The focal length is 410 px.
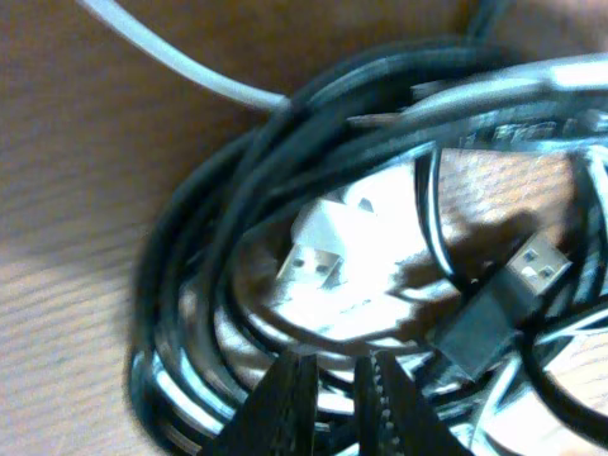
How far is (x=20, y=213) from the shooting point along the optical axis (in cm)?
8.9

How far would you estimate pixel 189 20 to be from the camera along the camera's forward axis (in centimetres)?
7.6

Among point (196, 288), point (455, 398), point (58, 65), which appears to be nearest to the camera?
point (58, 65)

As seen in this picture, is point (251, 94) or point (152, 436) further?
point (152, 436)

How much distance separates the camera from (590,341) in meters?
0.137

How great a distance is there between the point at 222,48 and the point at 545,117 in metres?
0.068

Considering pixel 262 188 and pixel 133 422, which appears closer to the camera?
pixel 262 188

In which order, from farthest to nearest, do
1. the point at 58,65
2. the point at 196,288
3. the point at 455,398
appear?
the point at 455,398 > the point at 196,288 > the point at 58,65

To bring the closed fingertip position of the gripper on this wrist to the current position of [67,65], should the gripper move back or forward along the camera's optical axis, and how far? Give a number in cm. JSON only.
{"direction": "back", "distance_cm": 1.8}

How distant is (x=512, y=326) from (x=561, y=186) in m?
0.040

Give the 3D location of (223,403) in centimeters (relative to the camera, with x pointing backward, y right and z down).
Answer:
(-11.4, -2.2, 4.8)

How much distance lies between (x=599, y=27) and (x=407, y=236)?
0.209ft

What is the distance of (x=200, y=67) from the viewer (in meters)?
0.080

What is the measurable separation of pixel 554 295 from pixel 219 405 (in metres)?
0.097

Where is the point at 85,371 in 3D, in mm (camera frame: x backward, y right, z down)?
(-111, -57, 37)

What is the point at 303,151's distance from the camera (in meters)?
0.084

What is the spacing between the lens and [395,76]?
0.082 m

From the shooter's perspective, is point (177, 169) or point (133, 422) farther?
point (133, 422)

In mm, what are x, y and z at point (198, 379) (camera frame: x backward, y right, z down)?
(-109, -27, 40)

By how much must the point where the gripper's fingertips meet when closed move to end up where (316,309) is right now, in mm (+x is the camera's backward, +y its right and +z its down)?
(-16, -3, -12)

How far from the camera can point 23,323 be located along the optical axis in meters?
0.102

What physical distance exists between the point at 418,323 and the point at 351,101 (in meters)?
0.068

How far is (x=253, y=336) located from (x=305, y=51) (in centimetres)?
7.0

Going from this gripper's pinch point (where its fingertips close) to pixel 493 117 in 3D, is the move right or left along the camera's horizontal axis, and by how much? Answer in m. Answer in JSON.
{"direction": "right", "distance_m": 0.032}

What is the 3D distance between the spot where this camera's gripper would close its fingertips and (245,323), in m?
0.027

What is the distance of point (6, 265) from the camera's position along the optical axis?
0.094m

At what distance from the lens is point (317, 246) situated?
3.76 inches
